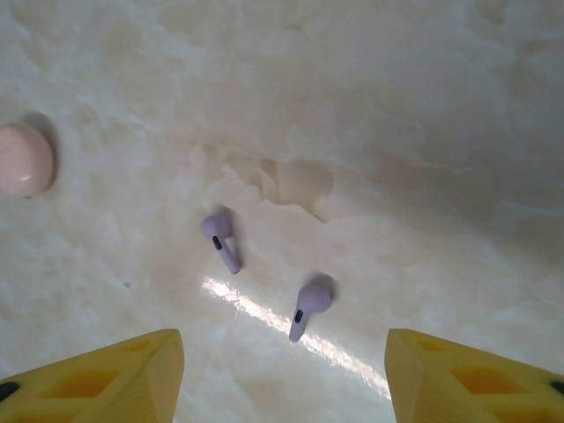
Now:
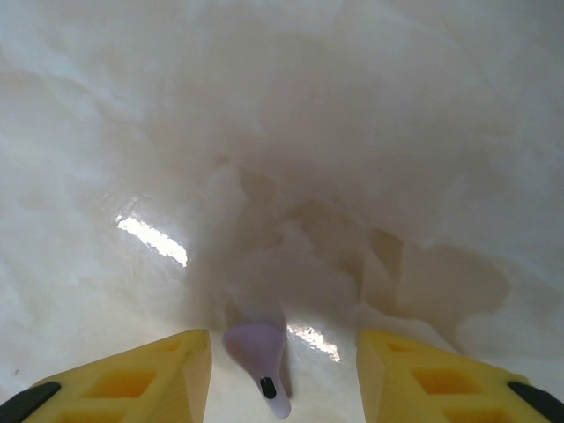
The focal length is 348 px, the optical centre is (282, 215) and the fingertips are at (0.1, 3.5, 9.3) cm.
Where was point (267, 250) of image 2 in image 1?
[218, 181]
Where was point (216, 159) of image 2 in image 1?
[192, 142]
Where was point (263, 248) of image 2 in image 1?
[216, 180]
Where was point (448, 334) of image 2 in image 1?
[311, 210]
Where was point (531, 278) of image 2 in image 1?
[342, 168]
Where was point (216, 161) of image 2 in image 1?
[192, 144]
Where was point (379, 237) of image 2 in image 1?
[265, 162]
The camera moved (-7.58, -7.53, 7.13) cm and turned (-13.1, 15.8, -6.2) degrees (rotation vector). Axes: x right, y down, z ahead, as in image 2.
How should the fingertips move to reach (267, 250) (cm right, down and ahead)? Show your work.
Same point in image 1: (218, 181)
Lens distortion: small
Without the rotation = (218, 181) rotated by (13.1, -15.8, 6.2) degrees = (113, 76)
Shift in y = 76 − 250 = -174 px
Pixels from centre = 76 − 215 = -139 px
Depth = (focal length × move down − pixels from centre × move ahead) / shift = (348 × (-7.53) − (-139) × 7.13) / (-174) = (-2620.44 − (-991.07)) / (-174) = -1629.37 / (-174) = 9.4 cm
Right of the camera = (x − centre x) × depth / focal length = (267 − 282) × 9.4 / 348 = -0.4 cm
Down from the camera = (y − centre y) × depth / focal length = (250 − 215) × 9.4 / 348 = 0.9 cm
Offset = (right, down, depth) − fingertips = (-0.4, 0.9, 9.4) − (0.1, 3.5, 9.3) = (-0.5, -2.6, 0.1) cm
Is that point where the fingertips would close? no
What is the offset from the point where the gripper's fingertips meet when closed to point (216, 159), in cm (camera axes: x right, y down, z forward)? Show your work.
Same point in image 1: (192, 142)
Lens distortion: small
Without the rotation = (192, 142) rotated by (13.1, -15.8, 6.2) degrees = (80, 20)
Shift in y = 20 − 159 = -139 px
Pixels from centre = 20 − 215 = -195 px
Depth = (focal length × move down − pixels from centre × move ahead) / shift = (348 × (-7.53) − (-195) × 7.13) / (-139) = (-2620.44 − (-1390.35)) / (-139) = -1230.09 / (-139) = 8.8 cm
Right of the camera = (x − centre x) × depth / focal length = (216 − 282) × 8.8 / 348 = -1.7 cm
Down from the camera = (y − centre y) × depth / focal length = (159 − 215) × 8.8 / 348 = -1.4 cm
Offset = (right, down, depth) − fingertips = (-1.7, -1.4, 8.8) − (0.1, 3.5, 9.3) = (-1.8, -4.9, -0.5) cm
Is that point where the fingertips would close? no
